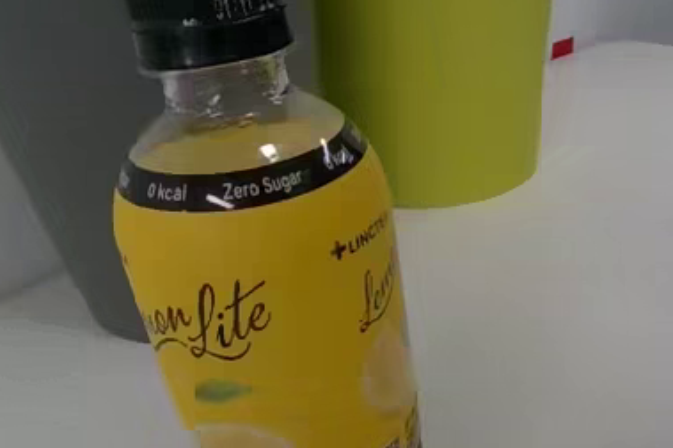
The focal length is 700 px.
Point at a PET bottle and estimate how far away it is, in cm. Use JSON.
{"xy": [274, 333], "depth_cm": 14.4}
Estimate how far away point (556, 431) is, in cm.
30.3
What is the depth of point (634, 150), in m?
0.565
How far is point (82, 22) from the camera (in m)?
0.293
